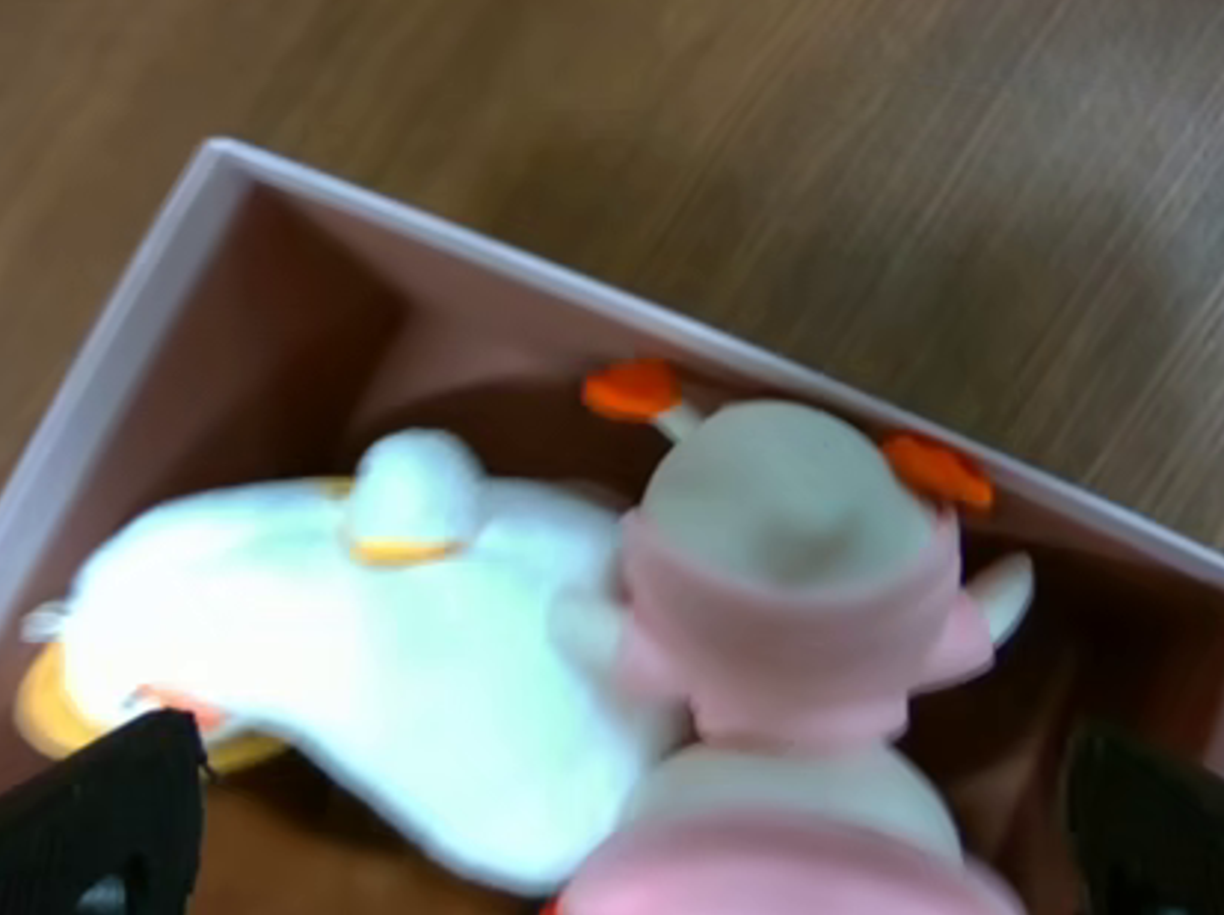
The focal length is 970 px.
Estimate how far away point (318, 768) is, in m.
0.182
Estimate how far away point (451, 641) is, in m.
0.164
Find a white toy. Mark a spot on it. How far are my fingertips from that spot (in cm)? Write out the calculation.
Where the fingertips would meet: pixel (627, 759), depth ≈ 9.5 cm
White toy: pixel (315, 611), depth ≈ 16.7 cm
Forward = object depth − fingertip depth = 16.7 − 9.5 = 7.2 cm
Right of the fingertips ≈ -5.5 cm
Down from the fingertips ≈ 0.0 cm
Straight-line distance = √(forward² + right² + down²) = √(7.2² + (-5.5)² + 0.0²) = 9.1 cm
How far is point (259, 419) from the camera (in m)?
0.213
